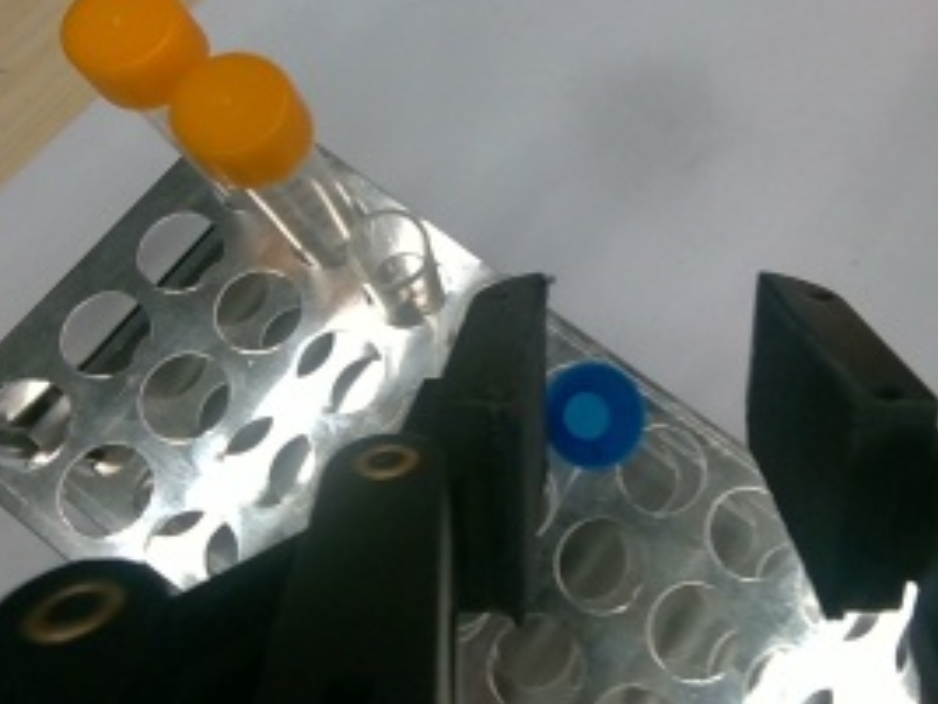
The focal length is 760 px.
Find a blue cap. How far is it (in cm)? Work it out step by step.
Location: (593, 401)
Opposite edges: (595, 362), (595, 467)
Size in the image = 467 - 362 = 105 px
True size ~ 1.4 cm
Depth = focal length * true size / size in the image = 760 * 1.4 / 105 = 10.1 cm
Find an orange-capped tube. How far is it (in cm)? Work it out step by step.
Location: (239, 110)
Opposite edges: (244, 192), (311, 116)
Size in the image = sqrt((311 - 244)**2 + (192 - 116)**2) = 101 px
True size ~ 1.7 cm
Depth = focal length * true size / size in the image = 760 * 1.7 / 101 = 12.8 cm
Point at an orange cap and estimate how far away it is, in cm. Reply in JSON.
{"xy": [134, 43], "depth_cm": 12.7}
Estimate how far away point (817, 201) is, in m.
0.268
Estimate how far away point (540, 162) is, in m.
0.265
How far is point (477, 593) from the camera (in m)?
0.080
